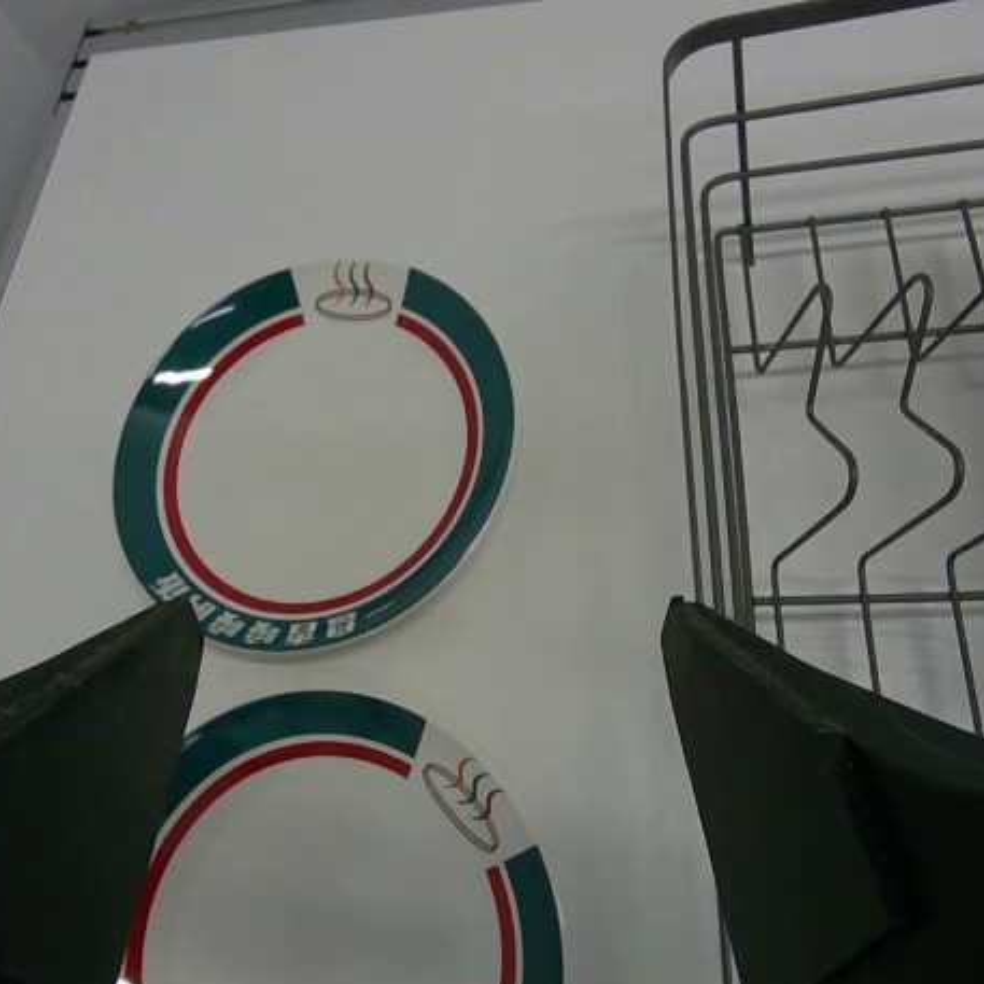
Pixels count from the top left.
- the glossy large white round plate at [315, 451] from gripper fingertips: 10.6 in
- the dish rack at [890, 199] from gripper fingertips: 14.0 in
